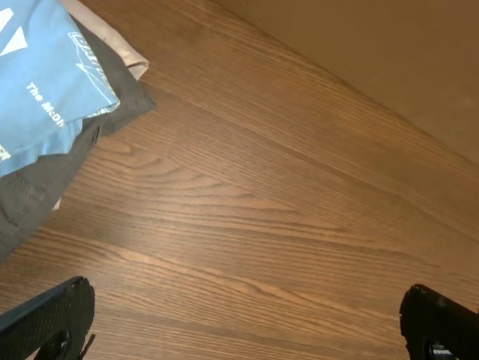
gripper to the pale fabric at [135, 62]: go left or go right?

Left

In this wrist-cam shot, should you move up or down to point straight at the light blue T-shirt at [18, 82]?

Up

How far does the camera sit from the light blue T-shirt at [18, 82]?

Roughly 28.7 cm

Estimate the camera's range to the pale fabric at [135, 62].

Roughly 38.9 cm

